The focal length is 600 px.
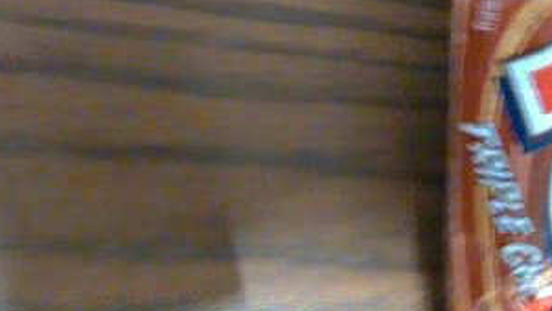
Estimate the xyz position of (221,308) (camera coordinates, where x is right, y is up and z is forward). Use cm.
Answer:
(-0.9, -2.8, 11.2)

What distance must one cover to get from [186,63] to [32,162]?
0.095ft

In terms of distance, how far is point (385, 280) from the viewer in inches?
4.68

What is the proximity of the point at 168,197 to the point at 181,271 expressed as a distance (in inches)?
0.52

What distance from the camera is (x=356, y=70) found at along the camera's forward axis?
0.11 m

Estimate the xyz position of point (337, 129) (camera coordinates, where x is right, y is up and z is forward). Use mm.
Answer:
(12, 5, 114)

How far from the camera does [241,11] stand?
4.23 inches

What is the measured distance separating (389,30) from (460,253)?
45mm

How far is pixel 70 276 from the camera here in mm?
106

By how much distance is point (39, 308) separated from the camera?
10.5 centimetres

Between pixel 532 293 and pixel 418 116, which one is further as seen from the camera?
pixel 418 116

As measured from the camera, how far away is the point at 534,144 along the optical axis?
3.54 inches

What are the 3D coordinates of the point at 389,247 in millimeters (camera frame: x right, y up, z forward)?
(23, -18, 118)

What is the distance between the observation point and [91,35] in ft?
0.34

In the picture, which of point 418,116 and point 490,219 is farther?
point 418,116

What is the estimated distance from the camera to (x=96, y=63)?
0.10 meters

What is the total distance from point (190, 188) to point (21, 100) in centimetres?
2.9

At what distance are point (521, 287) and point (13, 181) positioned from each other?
0.08m

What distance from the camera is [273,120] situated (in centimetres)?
11.1

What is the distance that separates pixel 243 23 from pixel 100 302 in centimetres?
5.4
